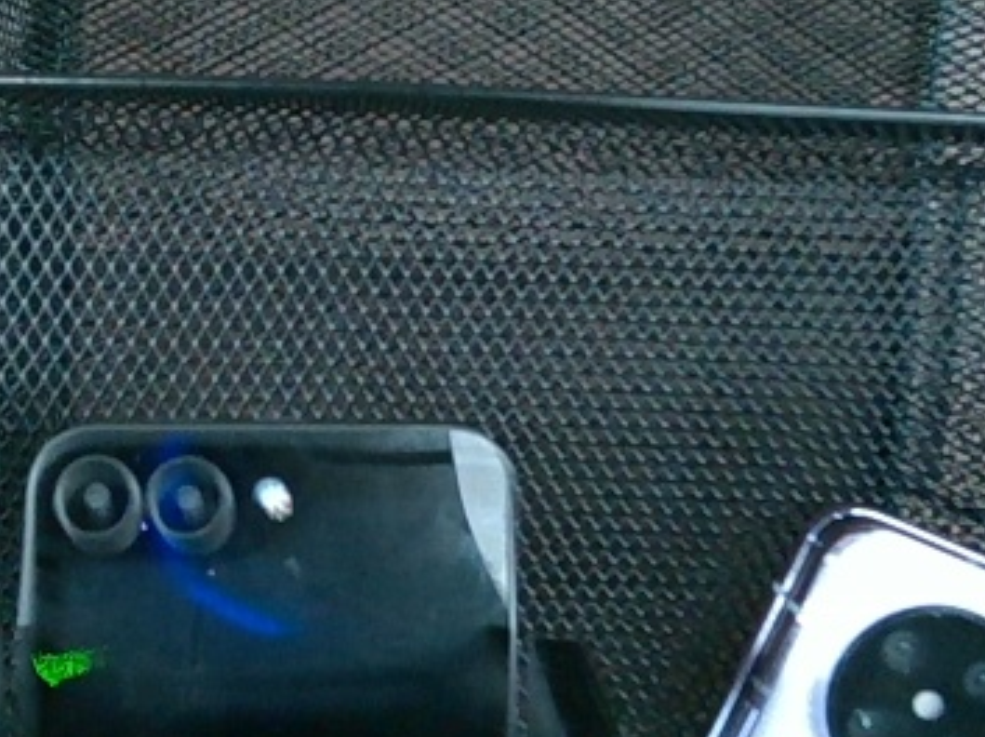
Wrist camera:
You're looking through the wrist camera. How would you move to aim straight at the small black phone @ (266,621)? I need it in millimetres.
=> It needs 0 millimetres left and 14 millimetres up.
